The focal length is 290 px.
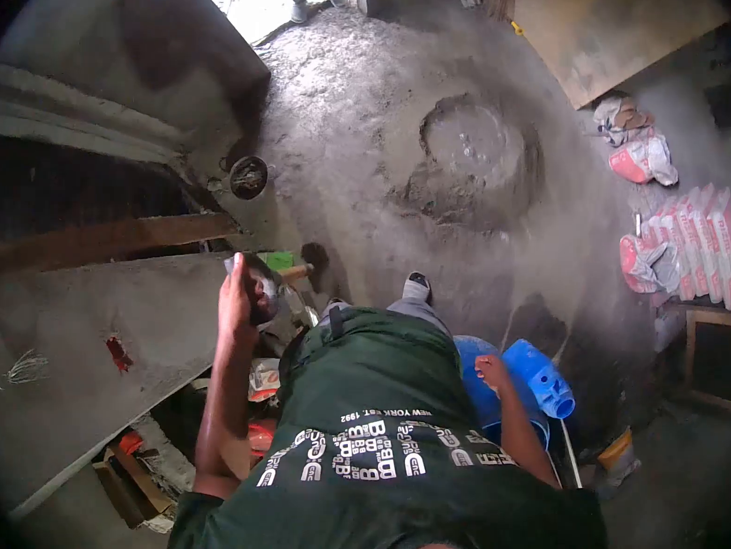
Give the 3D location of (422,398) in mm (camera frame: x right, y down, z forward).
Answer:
(71, 156, 332)

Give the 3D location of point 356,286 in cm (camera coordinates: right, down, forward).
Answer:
(-4.8, 6.1, 146.0)

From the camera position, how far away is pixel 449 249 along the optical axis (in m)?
1.332

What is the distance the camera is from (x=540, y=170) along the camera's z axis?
1.186 metres

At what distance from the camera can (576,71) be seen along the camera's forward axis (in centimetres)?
91.5

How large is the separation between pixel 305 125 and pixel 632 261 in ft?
6.522

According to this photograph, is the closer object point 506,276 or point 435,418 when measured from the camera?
point 435,418

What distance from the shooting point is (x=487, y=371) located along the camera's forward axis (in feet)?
1.997

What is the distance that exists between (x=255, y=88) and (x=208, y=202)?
686 mm

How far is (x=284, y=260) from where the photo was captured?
1.477 meters

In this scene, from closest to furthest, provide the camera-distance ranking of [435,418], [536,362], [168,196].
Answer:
[435,418] → [536,362] → [168,196]

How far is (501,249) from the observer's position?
129.1cm

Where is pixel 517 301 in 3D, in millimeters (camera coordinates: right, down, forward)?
(794, 142, 1347)

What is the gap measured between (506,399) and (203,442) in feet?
1.853

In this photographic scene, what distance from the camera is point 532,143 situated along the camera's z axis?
1.168 metres

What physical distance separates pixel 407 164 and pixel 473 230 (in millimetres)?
435

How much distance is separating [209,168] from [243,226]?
1.361 ft

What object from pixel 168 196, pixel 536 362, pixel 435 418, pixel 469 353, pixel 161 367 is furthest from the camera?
pixel 168 196

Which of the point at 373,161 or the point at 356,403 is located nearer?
the point at 356,403

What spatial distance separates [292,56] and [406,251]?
1304 mm

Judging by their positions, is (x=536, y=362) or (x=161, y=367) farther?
(x=536, y=362)

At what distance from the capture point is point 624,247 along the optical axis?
1.147 meters

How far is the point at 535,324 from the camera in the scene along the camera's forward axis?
1.344m
